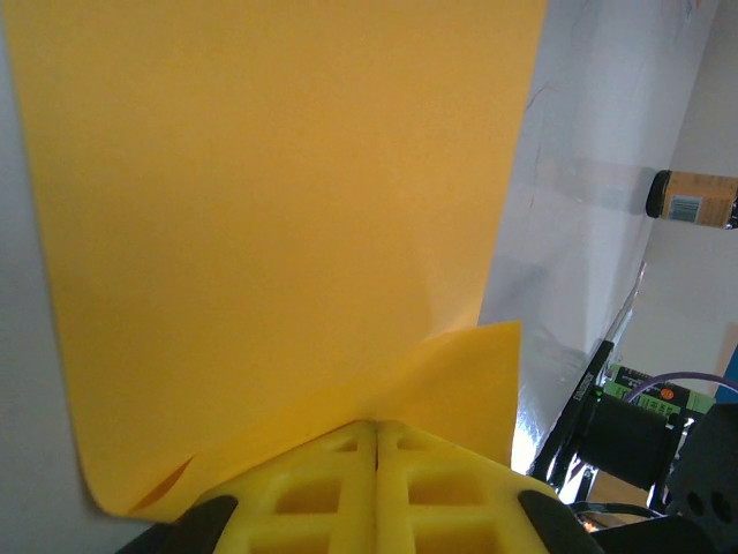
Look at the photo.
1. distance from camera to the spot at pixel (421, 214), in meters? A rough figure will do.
That's 0.09 m.
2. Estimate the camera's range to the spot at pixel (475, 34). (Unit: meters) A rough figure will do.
Roughly 0.09 m from the viewpoint.
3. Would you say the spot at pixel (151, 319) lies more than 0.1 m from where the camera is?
No
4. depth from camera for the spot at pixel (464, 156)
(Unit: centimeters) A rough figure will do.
About 10 cm.
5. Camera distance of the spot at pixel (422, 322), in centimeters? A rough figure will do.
It's about 10 cm away.
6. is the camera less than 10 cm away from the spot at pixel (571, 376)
No
